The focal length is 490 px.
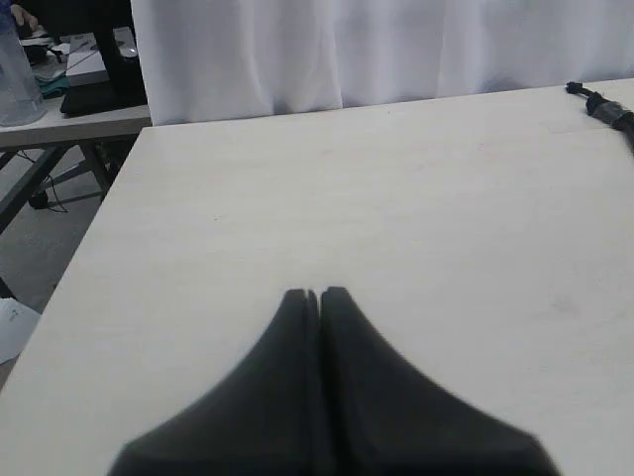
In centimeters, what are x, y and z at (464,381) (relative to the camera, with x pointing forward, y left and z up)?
(30.9, -9.3, -10.4)

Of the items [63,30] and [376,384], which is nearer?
[376,384]

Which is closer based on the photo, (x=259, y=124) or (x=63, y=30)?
(x=259, y=124)

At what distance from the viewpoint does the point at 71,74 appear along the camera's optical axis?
0.798 m

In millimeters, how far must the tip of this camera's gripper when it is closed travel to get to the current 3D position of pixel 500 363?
239

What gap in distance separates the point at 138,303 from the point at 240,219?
0.410 ft

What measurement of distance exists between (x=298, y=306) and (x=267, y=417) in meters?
0.042

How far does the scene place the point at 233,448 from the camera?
0.055m

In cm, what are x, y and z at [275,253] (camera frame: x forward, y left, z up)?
(42.5, 3.4, -3.3)

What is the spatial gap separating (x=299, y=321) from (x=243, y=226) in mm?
370

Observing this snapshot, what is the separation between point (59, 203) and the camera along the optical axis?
1970mm

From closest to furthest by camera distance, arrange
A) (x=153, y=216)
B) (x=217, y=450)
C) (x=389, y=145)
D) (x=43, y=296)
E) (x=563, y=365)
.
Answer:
(x=217, y=450), (x=563, y=365), (x=153, y=216), (x=389, y=145), (x=43, y=296)

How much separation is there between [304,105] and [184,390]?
43.1 cm

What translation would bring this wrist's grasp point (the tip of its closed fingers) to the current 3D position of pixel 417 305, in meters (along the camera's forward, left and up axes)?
(0.243, -0.074, -0.035)

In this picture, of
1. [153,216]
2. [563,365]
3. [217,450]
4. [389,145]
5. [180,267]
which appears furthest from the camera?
[389,145]

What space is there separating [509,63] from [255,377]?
0.662 metres

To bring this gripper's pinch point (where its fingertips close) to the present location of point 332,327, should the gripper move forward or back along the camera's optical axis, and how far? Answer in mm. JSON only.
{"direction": "back", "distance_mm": 25}

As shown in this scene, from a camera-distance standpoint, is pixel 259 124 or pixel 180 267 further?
pixel 259 124

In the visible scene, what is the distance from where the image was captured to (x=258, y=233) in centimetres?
45.1

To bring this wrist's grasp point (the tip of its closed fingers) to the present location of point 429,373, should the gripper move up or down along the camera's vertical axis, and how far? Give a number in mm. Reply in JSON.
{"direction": "down", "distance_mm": 69}

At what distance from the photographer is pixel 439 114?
0.619 meters

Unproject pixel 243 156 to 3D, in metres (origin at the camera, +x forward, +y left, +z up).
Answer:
(0.576, 0.085, 0.071)

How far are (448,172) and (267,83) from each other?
0.891 ft

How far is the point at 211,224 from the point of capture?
46.8cm

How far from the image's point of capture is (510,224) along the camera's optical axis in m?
0.430

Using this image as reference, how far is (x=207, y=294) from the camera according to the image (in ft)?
1.282

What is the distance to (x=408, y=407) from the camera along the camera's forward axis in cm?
6.6
